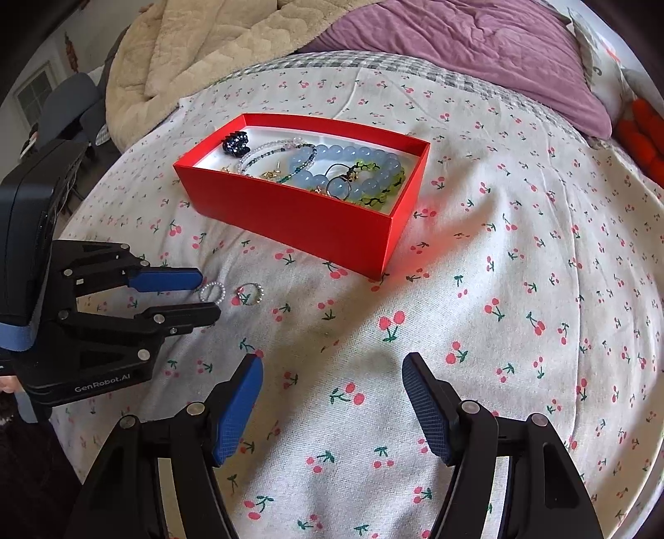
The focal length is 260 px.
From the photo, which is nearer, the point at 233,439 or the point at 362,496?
the point at 233,439

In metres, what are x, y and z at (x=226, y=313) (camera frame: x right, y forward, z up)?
(-0.072, 0.161, -0.015)

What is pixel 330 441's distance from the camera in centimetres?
11.1

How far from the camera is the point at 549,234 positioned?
165 mm

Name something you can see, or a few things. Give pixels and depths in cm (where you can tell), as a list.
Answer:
- chair [70,103]
- beige blanket [199,54]
- purple blanket [477,54]
- white pearl ring [211,291]
- red box [315,216]: 13.9 cm

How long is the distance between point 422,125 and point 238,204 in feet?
0.79

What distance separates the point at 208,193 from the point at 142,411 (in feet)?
0.55

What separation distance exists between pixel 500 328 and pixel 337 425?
114mm

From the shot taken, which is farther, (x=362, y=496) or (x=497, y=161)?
(x=497, y=161)

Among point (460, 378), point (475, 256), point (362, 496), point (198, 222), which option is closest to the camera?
point (362, 496)

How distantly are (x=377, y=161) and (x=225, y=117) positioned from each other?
0.27 metres

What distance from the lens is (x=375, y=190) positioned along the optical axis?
151 mm

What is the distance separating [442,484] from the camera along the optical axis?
98mm

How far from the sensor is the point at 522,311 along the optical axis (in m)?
0.14

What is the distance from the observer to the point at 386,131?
159 millimetres

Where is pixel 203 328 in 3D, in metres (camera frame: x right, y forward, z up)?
(-0.087, 0.157, -0.025)

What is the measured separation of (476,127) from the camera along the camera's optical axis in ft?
0.79

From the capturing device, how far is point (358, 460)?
0.11m
